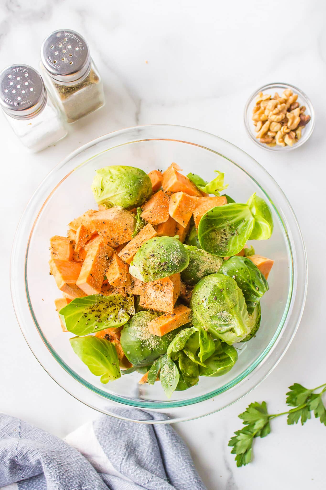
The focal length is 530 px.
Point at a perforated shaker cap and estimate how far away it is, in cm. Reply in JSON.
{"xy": [66, 56], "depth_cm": 41.3}
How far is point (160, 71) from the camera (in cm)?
47.3
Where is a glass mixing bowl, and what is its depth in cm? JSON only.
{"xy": [79, 198], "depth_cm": 45.4}
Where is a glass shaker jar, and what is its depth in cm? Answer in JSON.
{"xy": [71, 74], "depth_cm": 41.3}
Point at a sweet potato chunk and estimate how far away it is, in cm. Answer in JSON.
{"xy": [94, 267], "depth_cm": 38.8}
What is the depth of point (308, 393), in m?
0.463
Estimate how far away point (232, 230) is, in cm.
39.3
